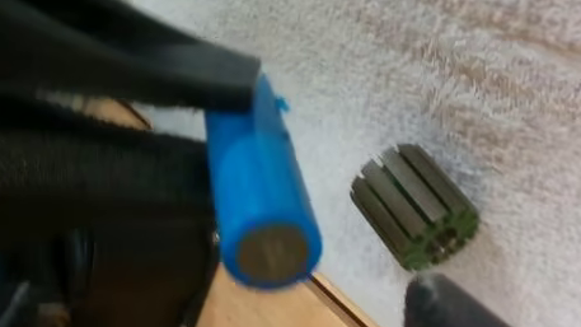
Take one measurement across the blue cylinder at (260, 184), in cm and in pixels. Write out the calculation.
Real size ~ 1.8 cm
Edge pixels: (213, 197), (300, 173)
Apparent size = sqrt((300 - 213)**2 + (197 - 173)**2) = 90 px
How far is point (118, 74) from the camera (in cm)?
16.3
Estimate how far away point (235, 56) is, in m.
0.18
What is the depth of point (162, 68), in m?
0.17
